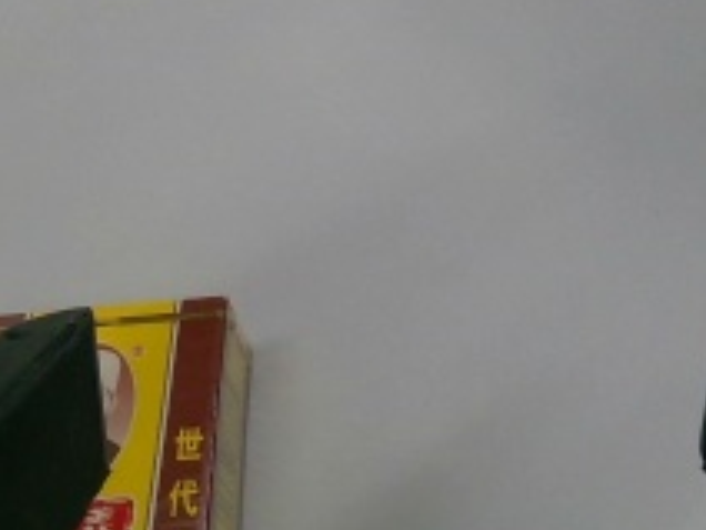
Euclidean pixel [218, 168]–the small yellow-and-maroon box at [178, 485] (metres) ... 0.110
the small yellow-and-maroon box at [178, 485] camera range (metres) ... 0.135
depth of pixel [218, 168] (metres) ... 0.219
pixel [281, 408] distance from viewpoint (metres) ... 0.169
